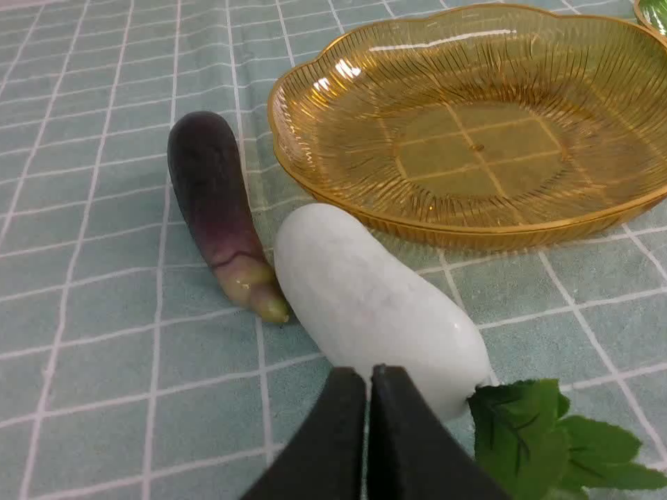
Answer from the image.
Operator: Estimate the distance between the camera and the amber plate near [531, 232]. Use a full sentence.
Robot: In this image, the depth of the amber plate near [531, 232] is roughly 27.3 cm.
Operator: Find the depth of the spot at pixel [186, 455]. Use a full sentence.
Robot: The spot at pixel [186, 455] is at a depth of 24.7 cm.
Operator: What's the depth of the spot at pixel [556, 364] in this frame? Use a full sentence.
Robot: The photo places the spot at pixel [556, 364] at a depth of 25.8 cm.
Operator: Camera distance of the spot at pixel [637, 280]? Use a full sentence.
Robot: The depth of the spot at pixel [637, 280] is 28.9 cm.
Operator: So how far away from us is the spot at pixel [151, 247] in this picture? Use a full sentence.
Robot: The spot at pixel [151, 247] has a depth from the camera of 34.7 cm.
